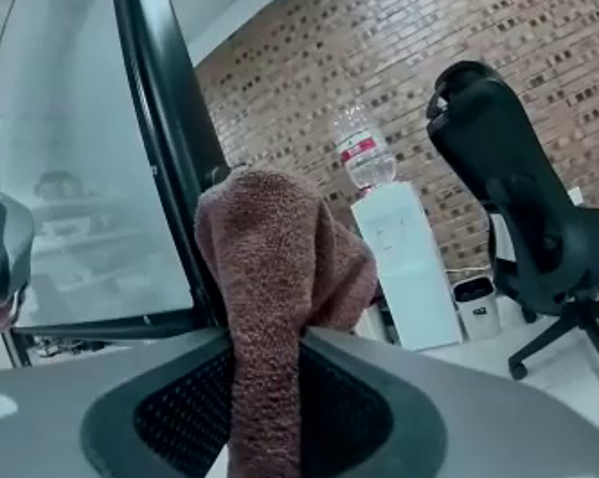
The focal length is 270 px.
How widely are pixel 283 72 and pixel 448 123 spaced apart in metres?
1.310

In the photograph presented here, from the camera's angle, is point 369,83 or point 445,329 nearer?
point 445,329

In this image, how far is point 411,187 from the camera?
3.834 ft

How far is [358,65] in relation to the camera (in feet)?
4.724

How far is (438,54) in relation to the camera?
1.254m

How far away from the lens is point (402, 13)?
125.2 cm

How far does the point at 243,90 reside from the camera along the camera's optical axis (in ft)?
5.848

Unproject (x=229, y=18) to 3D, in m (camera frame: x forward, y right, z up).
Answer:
(1.677, -0.517, 1.716)

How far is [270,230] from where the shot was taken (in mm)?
101

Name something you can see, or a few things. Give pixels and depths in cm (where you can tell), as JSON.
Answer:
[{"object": "office chair", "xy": [545, 216]}, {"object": "reddish-brown cloth", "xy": [281, 256], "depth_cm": 10.2}]

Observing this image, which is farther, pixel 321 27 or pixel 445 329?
pixel 321 27

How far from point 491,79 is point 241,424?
77.1 cm

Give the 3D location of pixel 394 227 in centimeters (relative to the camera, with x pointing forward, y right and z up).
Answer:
(122.2, 43.2, 4.7)

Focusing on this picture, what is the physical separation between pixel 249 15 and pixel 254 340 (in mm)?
2301

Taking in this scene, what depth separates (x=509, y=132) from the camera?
0.588 m

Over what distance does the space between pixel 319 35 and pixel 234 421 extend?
195.4 centimetres

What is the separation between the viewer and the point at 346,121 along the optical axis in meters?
1.280

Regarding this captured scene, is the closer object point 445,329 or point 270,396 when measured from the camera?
point 270,396
